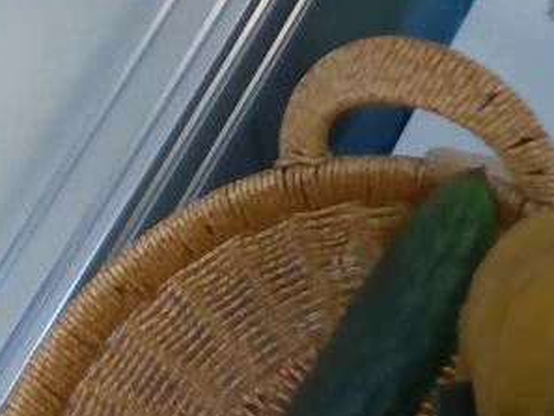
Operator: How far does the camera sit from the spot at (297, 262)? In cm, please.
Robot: 44.7
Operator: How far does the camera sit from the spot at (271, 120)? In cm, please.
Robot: 63.8
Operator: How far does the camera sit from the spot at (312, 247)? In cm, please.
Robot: 44.3
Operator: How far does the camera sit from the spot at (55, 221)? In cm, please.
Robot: 59.1
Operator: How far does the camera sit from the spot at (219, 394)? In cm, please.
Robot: 46.1
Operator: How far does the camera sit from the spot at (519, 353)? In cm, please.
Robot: 15.5
